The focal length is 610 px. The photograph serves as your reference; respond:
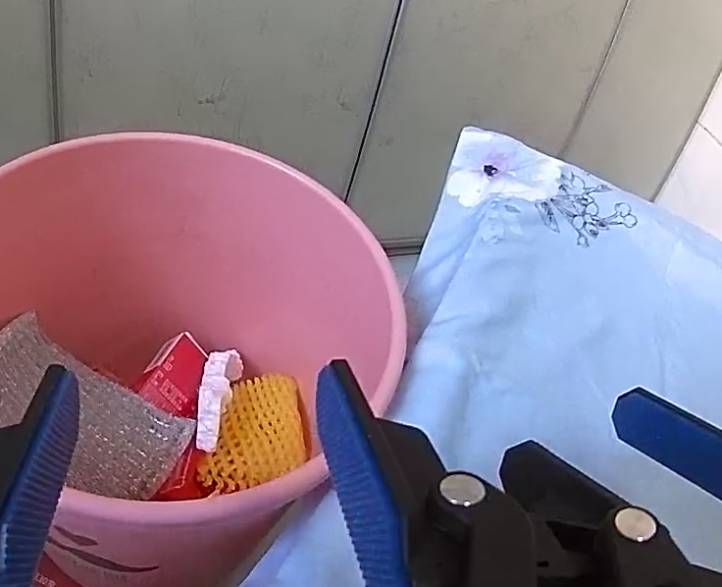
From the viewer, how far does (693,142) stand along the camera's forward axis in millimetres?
1121

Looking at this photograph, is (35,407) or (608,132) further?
(608,132)

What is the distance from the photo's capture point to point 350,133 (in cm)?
78.4

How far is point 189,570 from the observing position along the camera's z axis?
281 mm

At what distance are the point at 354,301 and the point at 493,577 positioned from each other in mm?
239

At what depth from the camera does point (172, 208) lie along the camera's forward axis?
347mm

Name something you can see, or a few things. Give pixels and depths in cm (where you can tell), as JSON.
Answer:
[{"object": "red carton", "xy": [172, 381], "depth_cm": 36.4}, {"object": "yellow foam net", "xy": [261, 429]}, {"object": "pink bucket", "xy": [153, 245], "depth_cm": 36.1}]

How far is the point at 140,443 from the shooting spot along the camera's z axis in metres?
0.322

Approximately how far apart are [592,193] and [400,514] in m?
0.365

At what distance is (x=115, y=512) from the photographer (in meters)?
0.176

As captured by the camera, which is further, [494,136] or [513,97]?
[513,97]

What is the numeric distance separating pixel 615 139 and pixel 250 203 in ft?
2.958

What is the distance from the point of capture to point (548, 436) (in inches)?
10.50

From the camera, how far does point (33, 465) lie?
0.083 metres

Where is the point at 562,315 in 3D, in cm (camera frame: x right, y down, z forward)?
(11.4, 1.4, 32.7)

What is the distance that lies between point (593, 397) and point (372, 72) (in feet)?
1.797

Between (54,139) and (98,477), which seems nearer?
(98,477)

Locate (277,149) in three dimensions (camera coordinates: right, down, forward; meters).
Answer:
(-0.105, -0.184, 0.758)
